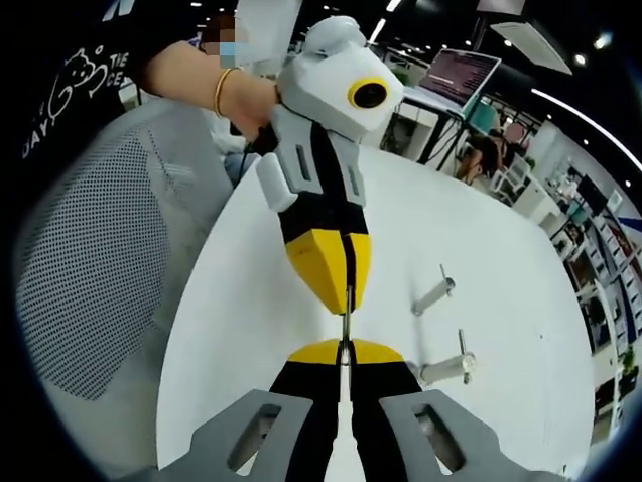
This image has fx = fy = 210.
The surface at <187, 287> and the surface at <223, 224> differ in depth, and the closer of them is the surface at <187, 287>.
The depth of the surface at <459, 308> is 24 centimeters.
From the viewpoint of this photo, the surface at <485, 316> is 23 centimeters away.
